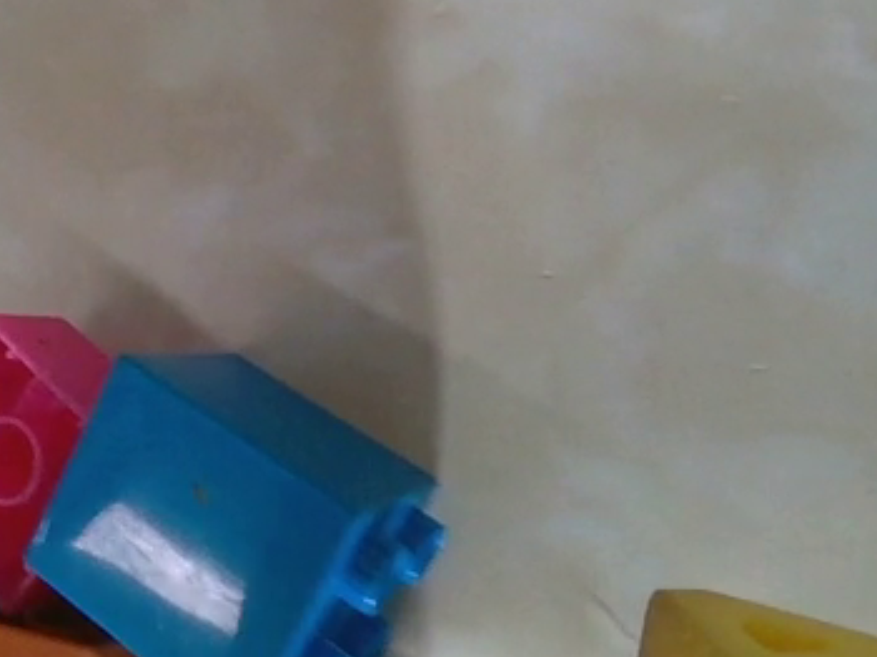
To drag the blue lego at x=234, y=532 away from the centre of the photo, which way should it be pulled, left or right?
Answer:
Left.
If the blue lego at x=234, y=532 gets towed away from the middle of the image, which side goes last, right or left?
Answer:
Right.
